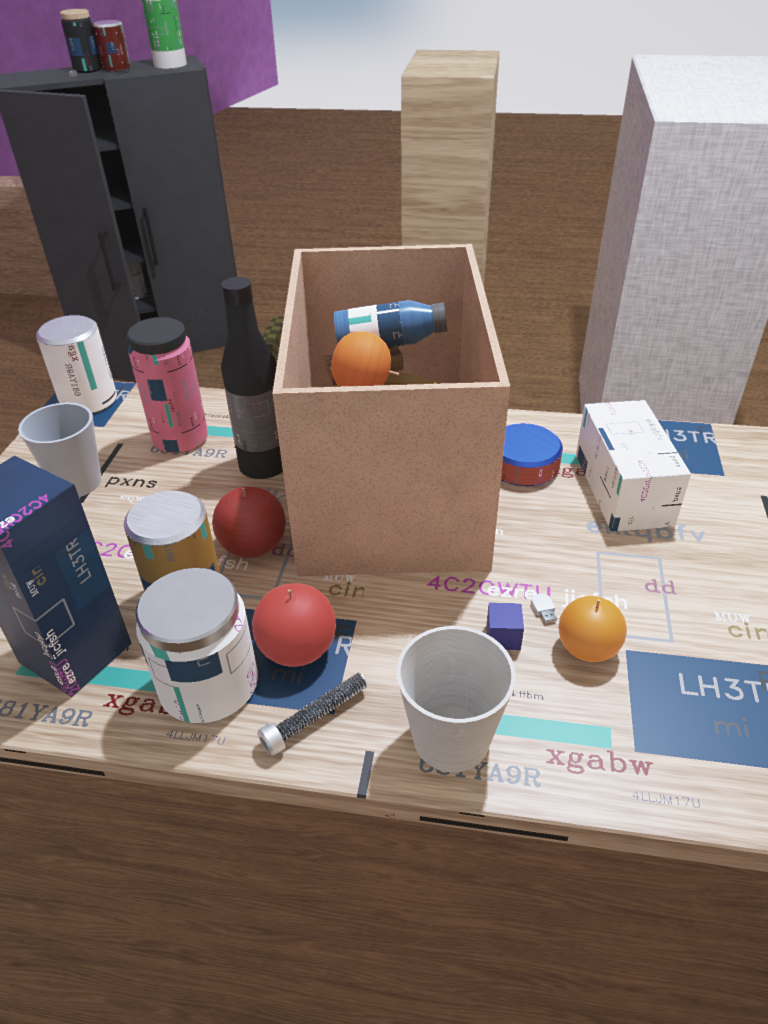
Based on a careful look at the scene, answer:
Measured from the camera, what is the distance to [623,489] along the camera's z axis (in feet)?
2.639

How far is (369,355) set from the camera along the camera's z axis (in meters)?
0.758

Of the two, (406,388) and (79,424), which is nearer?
(406,388)

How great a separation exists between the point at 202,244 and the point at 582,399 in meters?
1.235

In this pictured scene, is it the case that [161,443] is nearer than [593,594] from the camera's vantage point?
No

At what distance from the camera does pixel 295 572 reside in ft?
2.649

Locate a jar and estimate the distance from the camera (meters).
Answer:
(197, 644), 0.607 meters

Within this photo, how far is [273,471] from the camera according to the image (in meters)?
0.923

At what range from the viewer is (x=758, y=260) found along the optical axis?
1581 millimetres

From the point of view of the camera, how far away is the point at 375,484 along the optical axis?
28.57 inches

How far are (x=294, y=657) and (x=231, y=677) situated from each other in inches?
2.37

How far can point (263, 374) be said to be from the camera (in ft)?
2.754

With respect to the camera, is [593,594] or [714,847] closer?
[714,847]

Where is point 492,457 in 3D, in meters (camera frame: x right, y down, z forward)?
(0.098, -0.049, 0.708)

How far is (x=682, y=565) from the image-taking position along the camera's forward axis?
0.804 metres

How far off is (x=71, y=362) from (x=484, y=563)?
578mm

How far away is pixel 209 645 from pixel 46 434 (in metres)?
0.429

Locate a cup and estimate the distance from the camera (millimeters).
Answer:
[66,452], 856 millimeters

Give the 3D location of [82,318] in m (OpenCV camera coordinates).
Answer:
(-0.387, -0.248, 1.005)
